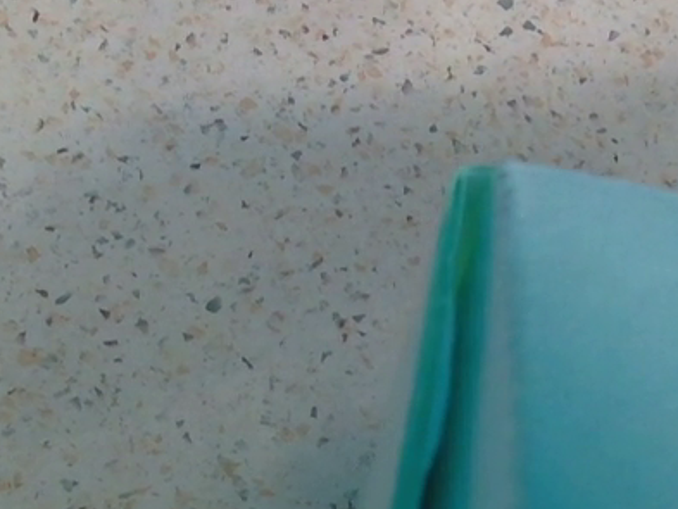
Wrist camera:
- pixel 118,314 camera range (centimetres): 14.3
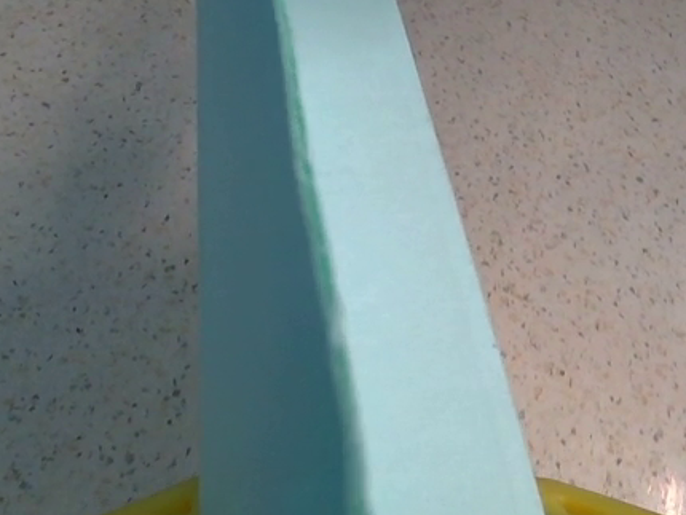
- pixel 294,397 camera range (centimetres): 7.2
